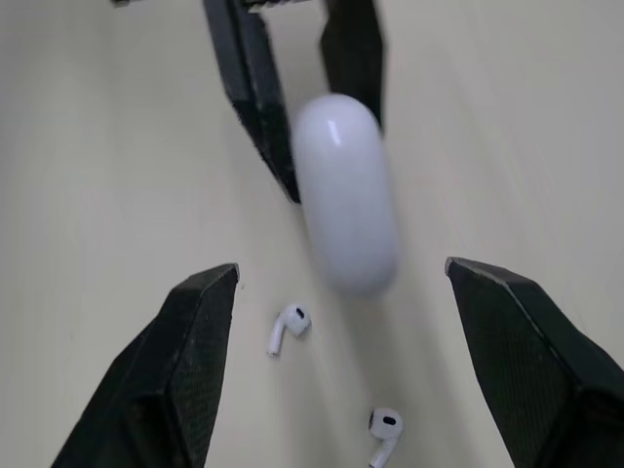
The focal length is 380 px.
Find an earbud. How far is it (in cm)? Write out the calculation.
Location: (293, 319)
Edges: (268, 346), (304, 310)
Span in the image = √((304 − 268)² + (346 − 310)²) = 51 px
True span ≈ 2.5 cm
Depth = focal length × true span / span in the image = 380 × 2.5 / 51 = 18.6 cm
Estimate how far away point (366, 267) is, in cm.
9.4
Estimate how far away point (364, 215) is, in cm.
9.1
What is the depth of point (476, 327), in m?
0.09
